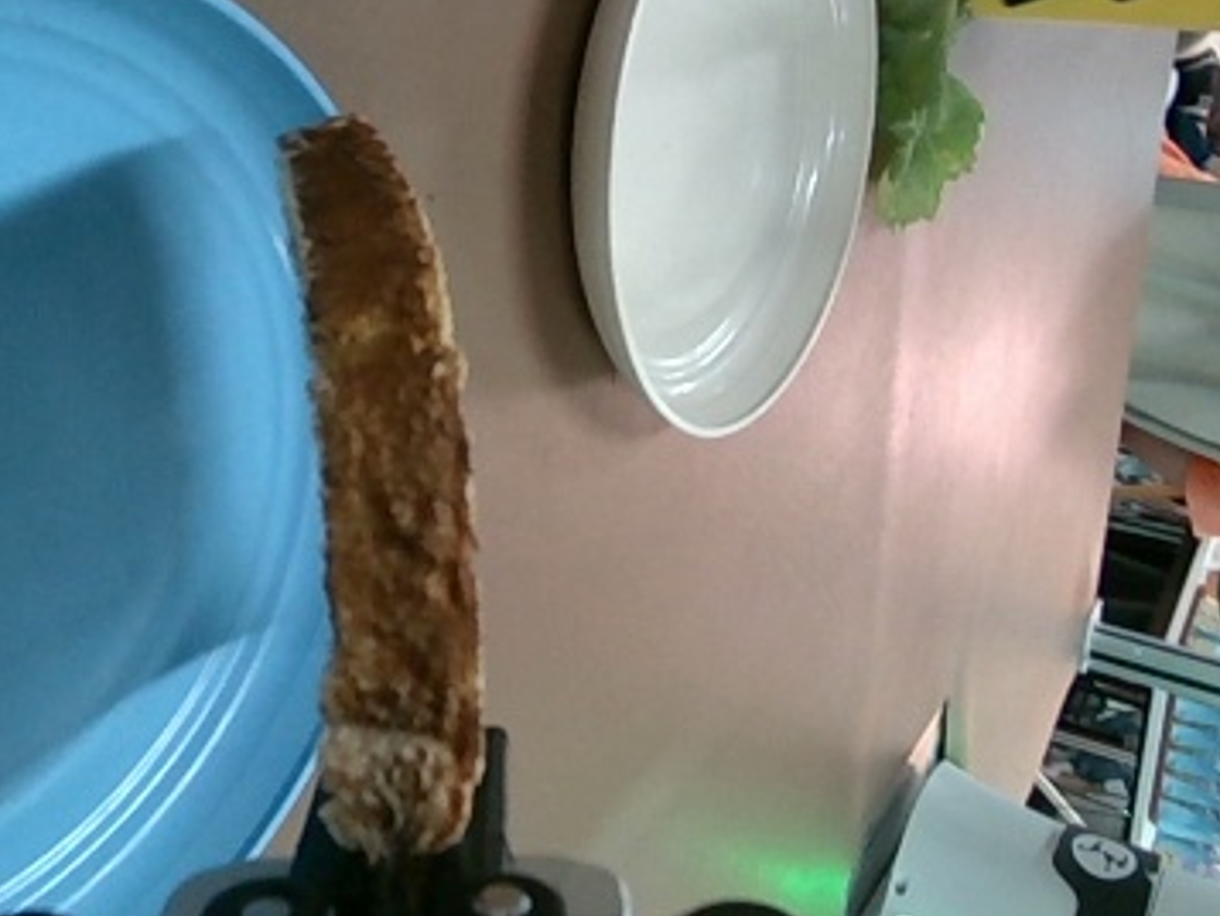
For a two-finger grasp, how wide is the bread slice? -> 0.014 meters
